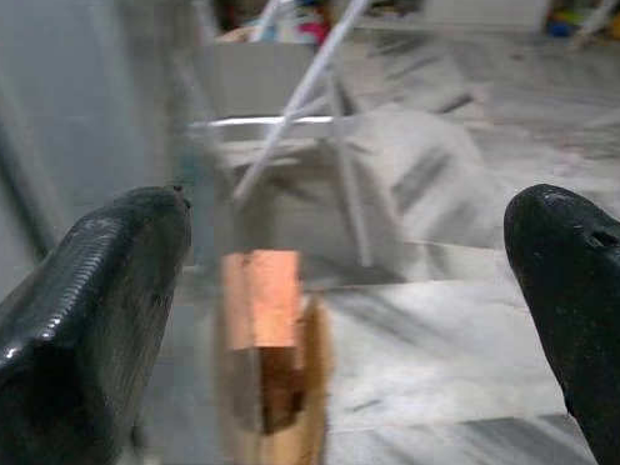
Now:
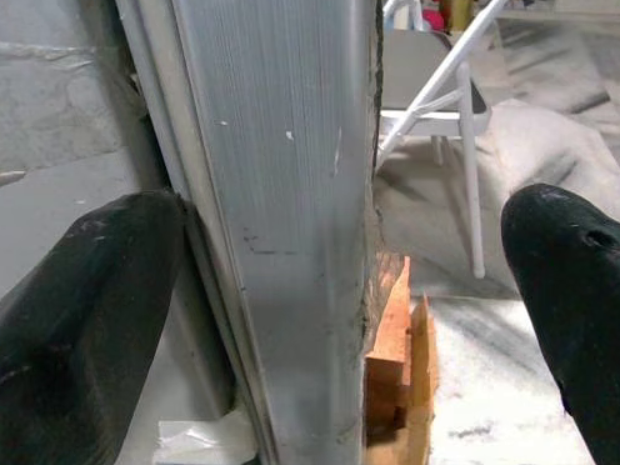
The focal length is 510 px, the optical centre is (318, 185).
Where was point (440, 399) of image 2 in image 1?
[336, 380]
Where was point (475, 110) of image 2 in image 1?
[345, 113]
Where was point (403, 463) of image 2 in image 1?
[303, 442]
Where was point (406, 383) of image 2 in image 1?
[299, 367]
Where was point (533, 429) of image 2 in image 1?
[418, 395]
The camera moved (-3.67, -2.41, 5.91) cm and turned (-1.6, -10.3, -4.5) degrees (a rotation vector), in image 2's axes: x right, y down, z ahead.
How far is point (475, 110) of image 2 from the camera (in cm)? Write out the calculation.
Match in image 1: (345, 113)
Lens distortion: small
With the camera's turn undone = (345, 113) rotated by (1.6, 10.3, 4.5) degrees = (445, 102)
Shift in x = 445 - 475 = -30 px
Pixels from centre = 445 - 318 = 127 px
Depth = (focal length × move right - pixels from centre × move ahead) / shift = (510 × (-3.67) - 127 × 5.91) / (-30) = (-1871.7 - 750.57) / (-30) = -2622.27 / (-30) = 87.4 cm
